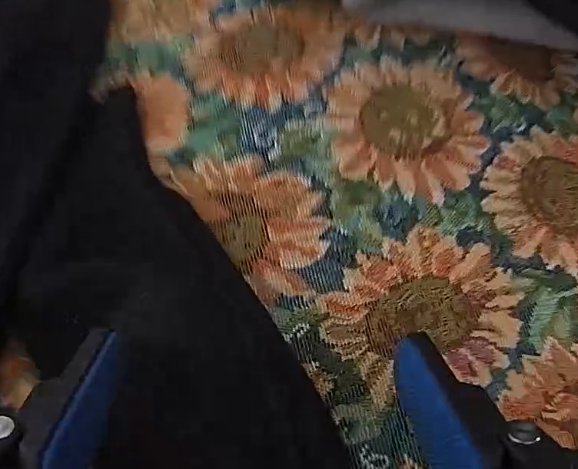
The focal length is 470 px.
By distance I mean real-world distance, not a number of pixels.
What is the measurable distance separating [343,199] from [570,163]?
119 mm

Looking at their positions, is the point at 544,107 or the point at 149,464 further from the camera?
the point at 544,107

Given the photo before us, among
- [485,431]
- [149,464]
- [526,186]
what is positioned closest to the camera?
[485,431]

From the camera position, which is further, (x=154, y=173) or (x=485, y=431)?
(x=154, y=173)

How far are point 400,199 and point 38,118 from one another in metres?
0.179

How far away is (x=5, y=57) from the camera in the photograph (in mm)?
228

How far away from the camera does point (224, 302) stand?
0.573 ft

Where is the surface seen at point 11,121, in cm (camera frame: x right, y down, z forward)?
(-13.9, -5.6, 20.4)

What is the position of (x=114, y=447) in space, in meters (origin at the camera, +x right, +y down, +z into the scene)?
(-0.060, 0.077, 0.147)

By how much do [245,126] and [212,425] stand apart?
0.455ft

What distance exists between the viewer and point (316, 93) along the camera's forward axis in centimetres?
23.0

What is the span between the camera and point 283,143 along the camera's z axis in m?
0.218

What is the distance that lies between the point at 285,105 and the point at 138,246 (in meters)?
0.100

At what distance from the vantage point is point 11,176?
195mm

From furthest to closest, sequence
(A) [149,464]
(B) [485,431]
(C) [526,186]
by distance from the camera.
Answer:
(C) [526,186]
(A) [149,464]
(B) [485,431]

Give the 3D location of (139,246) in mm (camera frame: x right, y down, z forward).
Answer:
(-61, 5, 187)

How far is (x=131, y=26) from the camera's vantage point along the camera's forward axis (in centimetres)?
26.6

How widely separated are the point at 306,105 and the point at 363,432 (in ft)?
0.499

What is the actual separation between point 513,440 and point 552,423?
108 mm

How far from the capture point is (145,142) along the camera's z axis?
224mm

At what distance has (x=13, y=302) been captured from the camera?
180mm

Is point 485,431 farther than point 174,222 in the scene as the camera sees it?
No

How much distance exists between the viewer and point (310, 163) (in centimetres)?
21.2
